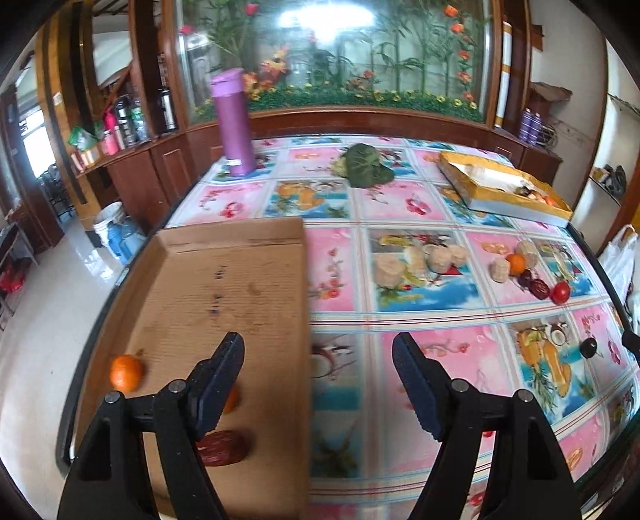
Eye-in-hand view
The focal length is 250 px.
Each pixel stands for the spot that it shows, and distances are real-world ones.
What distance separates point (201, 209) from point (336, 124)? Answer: 1022 mm
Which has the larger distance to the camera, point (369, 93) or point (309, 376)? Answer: point (369, 93)
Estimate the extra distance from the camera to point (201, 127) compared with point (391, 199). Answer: 731 mm
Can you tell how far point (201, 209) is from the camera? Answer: 379 mm
